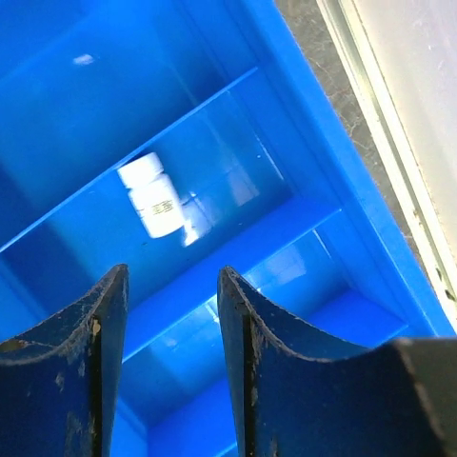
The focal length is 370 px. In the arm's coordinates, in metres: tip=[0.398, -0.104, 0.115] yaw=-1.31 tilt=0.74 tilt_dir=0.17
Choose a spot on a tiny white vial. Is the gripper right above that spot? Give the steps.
Tiny white vial: at (152, 194)
Spot straight below the gripper: (161, 241)
Offset right in the picture ≈ -0.005 m
Offset up in the picture ≈ 0.028 m
Picture right, in the arm's axes = (cos(yaw), sin(yaw)) = (cos(-1.31), sin(-1.31)) = (0.258, -0.966)
Picture up, in the arm's axes = (-sin(yaw), cos(yaw)) = (0.966, 0.258)
Move = offset right * picture right + offset up * picture up = -0.005 * (0.258, -0.966) + 0.028 * (0.966, 0.258) = (0.026, 0.012) m
New position = tip + move = (0.398, -0.104) + (0.026, 0.012) = (0.424, -0.092) m
Length of the move = sqrt(0.026^2 + 0.012^2) = 0.029 m
Lined up (within 0.02 m)? 0.029 >= 0.02, so no
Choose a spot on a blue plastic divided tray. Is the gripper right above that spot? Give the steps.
Blue plastic divided tray: at (12, 105)
Spot straight below the gripper: (161, 241)
Offset right in the picture ≈ -0.085 m
Offset up in the picture ≈ 0.081 m
Picture right, in the arm's axes = (cos(yaw), sin(yaw)) = (cos(-1.31), sin(-1.31)) = (0.258, -0.966)
Picture up, in the arm's axes = (-sin(yaw), cos(yaw)) = (0.966, 0.258)
Move = offset right * picture right + offset up * picture up = -0.085 * (0.258, -0.966) + 0.081 * (0.966, 0.258) = (0.056, 0.103) m
New position = tip + move = (0.398, -0.104) + (0.056, 0.103) = (0.454, -0.001) m
Length of the move = sqrt(0.056^2 + 0.103^2) = 0.117 m
Lined up (within 0.02 m)? 0.117 >= 0.02, so no
